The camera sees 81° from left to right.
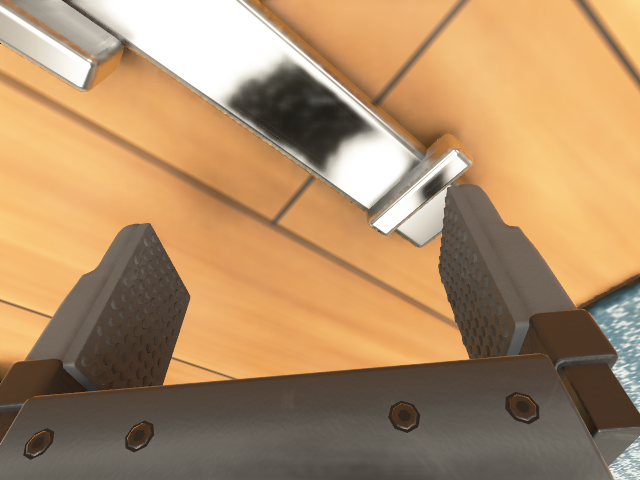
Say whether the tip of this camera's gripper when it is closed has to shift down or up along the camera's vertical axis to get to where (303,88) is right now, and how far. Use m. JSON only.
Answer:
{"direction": "up", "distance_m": 0.051}

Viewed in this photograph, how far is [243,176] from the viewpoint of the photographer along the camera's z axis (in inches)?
6.03

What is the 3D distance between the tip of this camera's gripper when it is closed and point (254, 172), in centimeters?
4.2

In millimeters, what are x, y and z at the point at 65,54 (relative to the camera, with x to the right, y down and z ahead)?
(-65, -48, 96)

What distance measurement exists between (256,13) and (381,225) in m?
0.083

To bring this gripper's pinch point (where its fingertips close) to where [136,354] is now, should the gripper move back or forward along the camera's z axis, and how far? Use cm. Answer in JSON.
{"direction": "back", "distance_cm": 2.4}

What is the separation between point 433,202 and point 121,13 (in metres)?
0.122

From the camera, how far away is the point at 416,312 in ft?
0.700

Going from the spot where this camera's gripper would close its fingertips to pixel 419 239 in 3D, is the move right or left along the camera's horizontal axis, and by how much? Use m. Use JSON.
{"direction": "right", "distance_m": 0.049}

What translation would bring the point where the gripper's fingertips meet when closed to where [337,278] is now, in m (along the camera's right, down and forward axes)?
(0.015, 0.017, 0.063)

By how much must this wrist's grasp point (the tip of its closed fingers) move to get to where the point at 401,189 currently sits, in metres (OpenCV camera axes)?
(0.036, -0.022, 0.009)

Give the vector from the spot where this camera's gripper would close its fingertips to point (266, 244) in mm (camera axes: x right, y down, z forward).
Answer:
(-20, -1, 46)

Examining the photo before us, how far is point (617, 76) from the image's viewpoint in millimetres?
130

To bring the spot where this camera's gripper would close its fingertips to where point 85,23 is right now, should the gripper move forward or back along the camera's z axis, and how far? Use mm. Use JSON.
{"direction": "back", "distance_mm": 26}

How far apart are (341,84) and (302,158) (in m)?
0.029

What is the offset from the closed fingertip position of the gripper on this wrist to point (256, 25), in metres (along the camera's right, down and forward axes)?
(-0.013, -0.065, -0.022)

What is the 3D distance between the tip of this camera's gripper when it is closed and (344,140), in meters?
0.041

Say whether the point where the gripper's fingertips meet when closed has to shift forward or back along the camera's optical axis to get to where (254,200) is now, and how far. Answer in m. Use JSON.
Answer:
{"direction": "forward", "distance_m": 0.030}

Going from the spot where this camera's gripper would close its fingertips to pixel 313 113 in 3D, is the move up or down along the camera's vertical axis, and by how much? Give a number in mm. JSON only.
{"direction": "up", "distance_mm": 45}

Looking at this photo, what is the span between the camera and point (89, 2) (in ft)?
0.343
